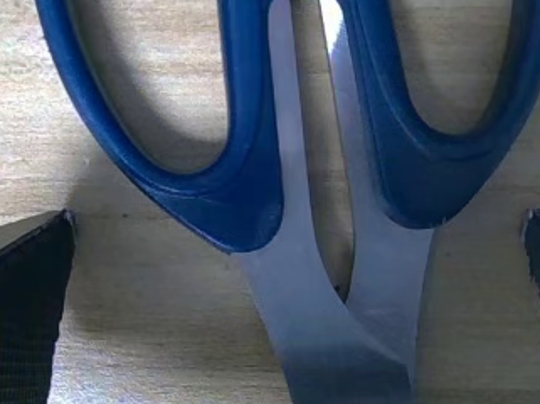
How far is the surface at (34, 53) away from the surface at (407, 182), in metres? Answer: approx 0.065 metres
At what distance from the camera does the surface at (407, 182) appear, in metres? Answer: Approximately 0.101 metres.
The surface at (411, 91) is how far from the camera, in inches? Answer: Estimated at 4.3 inches.
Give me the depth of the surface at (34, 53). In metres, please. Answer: 0.108 metres, roughly.
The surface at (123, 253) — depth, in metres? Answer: About 0.106 metres from the camera.
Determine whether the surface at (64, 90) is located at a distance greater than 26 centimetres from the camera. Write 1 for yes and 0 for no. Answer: 0
